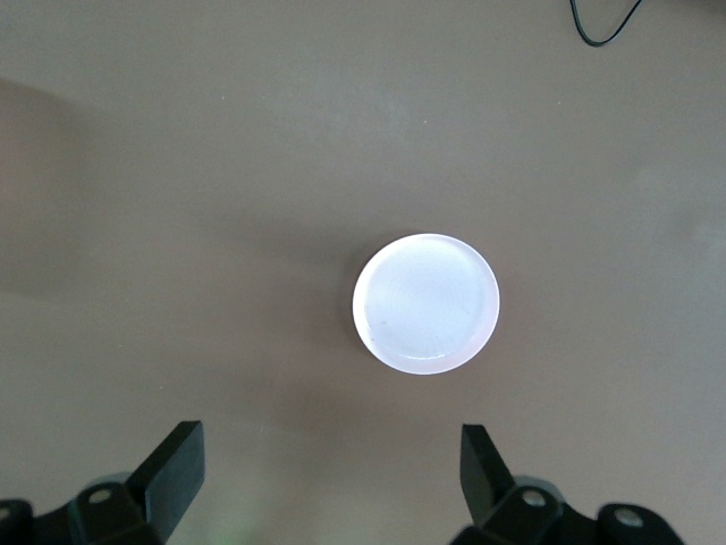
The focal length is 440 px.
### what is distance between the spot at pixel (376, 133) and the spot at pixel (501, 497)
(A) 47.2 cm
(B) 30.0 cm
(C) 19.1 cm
A

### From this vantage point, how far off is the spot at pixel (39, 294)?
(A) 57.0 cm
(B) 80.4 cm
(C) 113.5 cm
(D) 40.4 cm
A

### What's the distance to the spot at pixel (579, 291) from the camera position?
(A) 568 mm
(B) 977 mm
A

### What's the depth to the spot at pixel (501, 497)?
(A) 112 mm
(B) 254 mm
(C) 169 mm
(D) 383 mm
A

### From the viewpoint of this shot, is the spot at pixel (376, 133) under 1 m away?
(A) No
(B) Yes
B

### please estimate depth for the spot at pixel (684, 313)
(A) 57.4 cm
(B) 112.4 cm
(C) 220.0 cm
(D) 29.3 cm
A

